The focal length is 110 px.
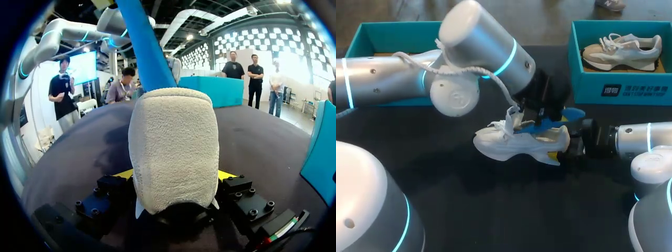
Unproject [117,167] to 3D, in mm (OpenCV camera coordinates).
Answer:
(-100, 67, 167)

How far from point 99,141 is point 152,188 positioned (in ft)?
0.888

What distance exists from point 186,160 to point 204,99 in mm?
43

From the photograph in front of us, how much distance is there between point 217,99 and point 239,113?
11.7cm

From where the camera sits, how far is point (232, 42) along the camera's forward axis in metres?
3.485

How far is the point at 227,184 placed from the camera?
72 millimetres

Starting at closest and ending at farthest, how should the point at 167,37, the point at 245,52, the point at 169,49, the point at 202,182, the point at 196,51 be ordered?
the point at 202,182 → the point at 245,52 → the point at 167,37 → the point at 196,51 → the point at 169,49

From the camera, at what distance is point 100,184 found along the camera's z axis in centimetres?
6.5

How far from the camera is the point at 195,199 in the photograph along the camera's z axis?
5.9cm

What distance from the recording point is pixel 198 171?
6.4cm

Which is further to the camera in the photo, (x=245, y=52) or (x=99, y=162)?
(x=245, y=52)

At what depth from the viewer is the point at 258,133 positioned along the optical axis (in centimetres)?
23.7

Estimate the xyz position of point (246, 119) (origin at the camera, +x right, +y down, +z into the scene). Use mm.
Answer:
(252, -32, 328)

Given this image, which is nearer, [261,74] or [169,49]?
[261,74]

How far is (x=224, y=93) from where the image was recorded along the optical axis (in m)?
0.451

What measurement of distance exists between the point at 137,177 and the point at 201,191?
0.143 feet

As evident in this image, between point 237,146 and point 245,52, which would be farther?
point 245,52

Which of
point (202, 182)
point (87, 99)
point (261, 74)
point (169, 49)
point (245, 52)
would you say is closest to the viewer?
point (202, 182)

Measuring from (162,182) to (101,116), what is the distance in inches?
22.41

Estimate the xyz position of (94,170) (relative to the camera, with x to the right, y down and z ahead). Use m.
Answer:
(-0.149, 0.076, 0.153)

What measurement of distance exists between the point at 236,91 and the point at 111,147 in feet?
1.875

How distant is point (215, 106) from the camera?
0.462m

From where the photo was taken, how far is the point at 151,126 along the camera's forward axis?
0.065 meters
